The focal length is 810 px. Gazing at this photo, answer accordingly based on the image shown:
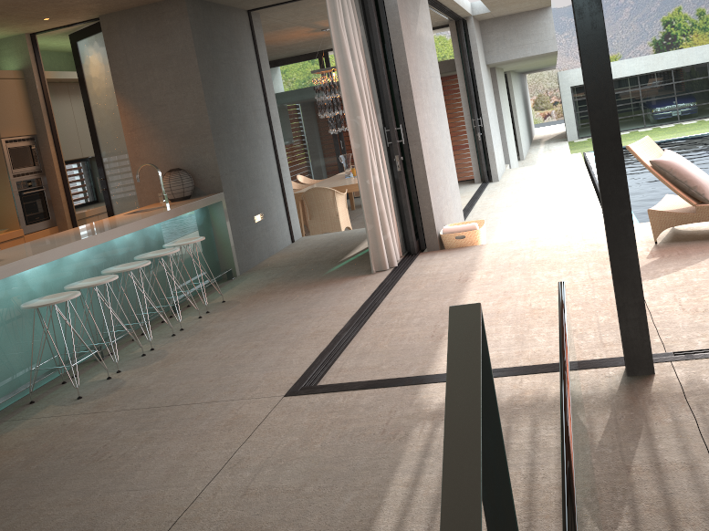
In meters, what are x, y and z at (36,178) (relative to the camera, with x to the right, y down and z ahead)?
(-3.47, -0.95, 8.74)

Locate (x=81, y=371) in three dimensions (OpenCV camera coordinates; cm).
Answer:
(-194, 75, 580)

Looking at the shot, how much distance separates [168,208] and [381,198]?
199 cm

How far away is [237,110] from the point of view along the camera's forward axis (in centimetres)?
908

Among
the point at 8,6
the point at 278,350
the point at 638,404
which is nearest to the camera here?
the point at 638,404

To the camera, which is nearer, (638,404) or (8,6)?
(638,404)

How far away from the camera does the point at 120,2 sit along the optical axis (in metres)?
7.84

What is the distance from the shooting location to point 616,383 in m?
3.77

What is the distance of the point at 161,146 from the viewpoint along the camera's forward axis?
27.9ft

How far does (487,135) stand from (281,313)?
33.6 ft

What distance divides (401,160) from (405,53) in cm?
103

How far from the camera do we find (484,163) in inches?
619

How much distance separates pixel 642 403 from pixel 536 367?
744 mm

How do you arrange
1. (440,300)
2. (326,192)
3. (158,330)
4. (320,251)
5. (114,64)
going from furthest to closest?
(326,192) > (320,251) > (114,64) > (158,330) > (440,300)

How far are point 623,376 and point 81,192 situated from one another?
8695 millimetres

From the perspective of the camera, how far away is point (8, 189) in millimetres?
8366

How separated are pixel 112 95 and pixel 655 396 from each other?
706cm

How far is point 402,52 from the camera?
7683mm

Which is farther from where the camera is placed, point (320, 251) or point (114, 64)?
point (320, 251)

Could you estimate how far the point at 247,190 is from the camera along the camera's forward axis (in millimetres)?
9084

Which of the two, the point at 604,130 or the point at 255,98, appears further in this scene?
the point at 255,98

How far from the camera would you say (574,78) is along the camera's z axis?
31.3 meters

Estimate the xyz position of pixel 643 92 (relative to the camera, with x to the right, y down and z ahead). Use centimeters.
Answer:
(1125, -672, 3093)
